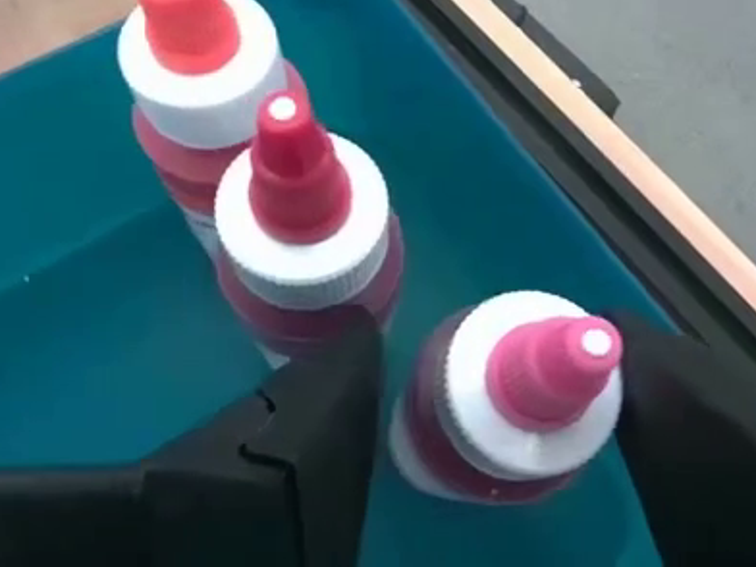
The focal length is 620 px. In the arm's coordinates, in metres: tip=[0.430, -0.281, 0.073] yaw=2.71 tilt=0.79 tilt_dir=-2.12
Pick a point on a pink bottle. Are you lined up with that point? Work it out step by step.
Pink bottle: at (504, 415)
Going straight down, the gripper lands at: (491, 328)
Gap right in the image ~ -0.002 m
Gap up in the image ~ -0.016 m
Image right, in the arm's axes = (cos(yaw), sin(yaw)) = (cos(2.71), sin(2.71)) = (-0.908, 0.418)
Image up, in the arm's axes = (-sin(yaw), cos(yaw)) = (-0.418, -0.908)
Move = gap right * image right + gap up * image up = -0.002 * (-0.908, 0.418) + (-0.016) * (-0.418, -0.908) = (0.009, 0.014) m
New position = tip + move = (0.430, -0.281) + (0.009, 0.014) = (0.439, -0.267) m
Length of the move = sqrt(0.009**2 + 0.014**2) = 0.017 m
Lined up (within 0.02 m)? 0.017 < 0.02, so yes
